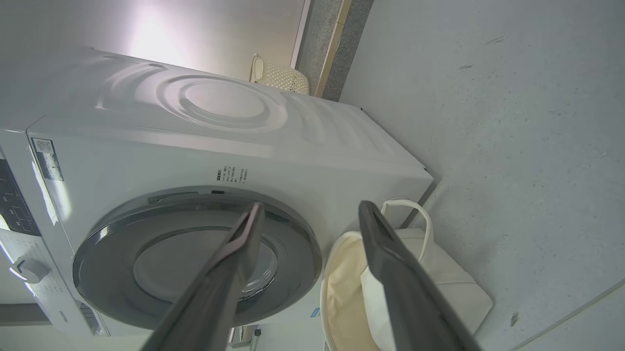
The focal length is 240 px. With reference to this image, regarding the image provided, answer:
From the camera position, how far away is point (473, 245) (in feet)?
1.554

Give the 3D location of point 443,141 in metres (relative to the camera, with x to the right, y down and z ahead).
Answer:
(0.320, -0.080, 0.570)

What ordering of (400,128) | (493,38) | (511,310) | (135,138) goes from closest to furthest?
1. (135,138)
2. (511,310)
3. (493,38)
4. (400,128)

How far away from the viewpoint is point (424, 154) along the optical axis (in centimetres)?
61.8

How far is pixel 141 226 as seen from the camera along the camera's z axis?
38.4cm

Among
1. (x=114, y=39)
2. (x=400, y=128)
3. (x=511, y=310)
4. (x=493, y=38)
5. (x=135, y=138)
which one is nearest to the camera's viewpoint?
(x=135, y=138)

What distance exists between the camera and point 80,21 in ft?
3.084

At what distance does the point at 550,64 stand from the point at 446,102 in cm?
20.6

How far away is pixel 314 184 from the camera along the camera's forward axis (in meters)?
0.459

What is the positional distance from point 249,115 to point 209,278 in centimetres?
47.8

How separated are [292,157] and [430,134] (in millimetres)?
392

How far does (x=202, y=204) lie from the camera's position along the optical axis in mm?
379

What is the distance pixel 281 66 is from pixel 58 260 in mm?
939

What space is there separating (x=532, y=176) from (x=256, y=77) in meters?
0.946

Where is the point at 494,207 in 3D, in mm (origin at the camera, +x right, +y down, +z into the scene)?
(349, 61, 445)

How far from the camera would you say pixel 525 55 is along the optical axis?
0.419 metres

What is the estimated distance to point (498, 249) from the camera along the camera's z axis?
1.410 ft

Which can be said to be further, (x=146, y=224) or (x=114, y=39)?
(x=114, y=39)

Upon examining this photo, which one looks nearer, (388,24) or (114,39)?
(388,24)

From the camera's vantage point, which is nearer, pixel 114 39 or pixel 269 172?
pixel 269 172

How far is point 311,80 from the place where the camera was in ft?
3.555

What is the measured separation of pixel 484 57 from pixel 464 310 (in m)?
0.498

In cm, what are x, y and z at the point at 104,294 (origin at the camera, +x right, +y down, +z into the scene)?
(-40.4, 23.5, 46.0)
